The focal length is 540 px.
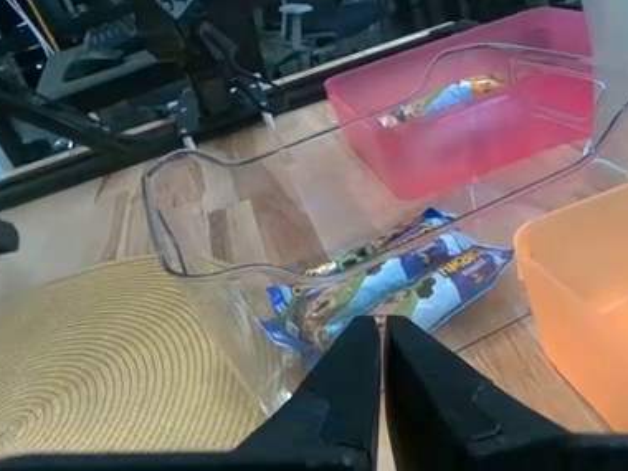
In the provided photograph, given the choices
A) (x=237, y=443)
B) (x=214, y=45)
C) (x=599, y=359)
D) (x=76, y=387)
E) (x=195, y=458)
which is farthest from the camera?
(x=214, y=45)

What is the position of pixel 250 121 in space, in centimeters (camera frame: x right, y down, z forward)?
(-8.5, -15.3, 72.6)

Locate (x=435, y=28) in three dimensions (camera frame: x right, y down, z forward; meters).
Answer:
(0.184, -0.314, 0.818)

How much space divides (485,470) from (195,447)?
261 millimetres

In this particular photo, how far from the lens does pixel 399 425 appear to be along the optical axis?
86mm

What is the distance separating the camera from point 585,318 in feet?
0.700

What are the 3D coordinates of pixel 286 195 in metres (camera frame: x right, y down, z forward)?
(-0.026, -0.038, 0.515)

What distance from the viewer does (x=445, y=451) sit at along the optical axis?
2.48 inches

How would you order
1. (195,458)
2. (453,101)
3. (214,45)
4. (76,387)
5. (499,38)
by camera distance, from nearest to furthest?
(195,458)
(76,387)
(453,101)
(499,38)
(214,45)

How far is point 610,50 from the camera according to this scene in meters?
0.326

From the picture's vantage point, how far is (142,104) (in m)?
1.020

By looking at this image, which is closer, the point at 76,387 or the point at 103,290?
the point at 76,387

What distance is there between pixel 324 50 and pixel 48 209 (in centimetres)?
291.5

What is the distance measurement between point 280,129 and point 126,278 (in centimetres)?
30.0

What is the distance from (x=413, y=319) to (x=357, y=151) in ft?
0.956

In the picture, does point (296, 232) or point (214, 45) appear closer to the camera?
point (296, 232)

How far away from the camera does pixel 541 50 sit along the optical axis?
56.6 centimetres

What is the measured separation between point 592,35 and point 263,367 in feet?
0.967

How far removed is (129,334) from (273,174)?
0.789ft

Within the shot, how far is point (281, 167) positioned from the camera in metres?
0.574

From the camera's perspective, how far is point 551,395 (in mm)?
250

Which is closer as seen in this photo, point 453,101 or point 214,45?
point 453,101

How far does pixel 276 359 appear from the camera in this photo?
309 millimetres
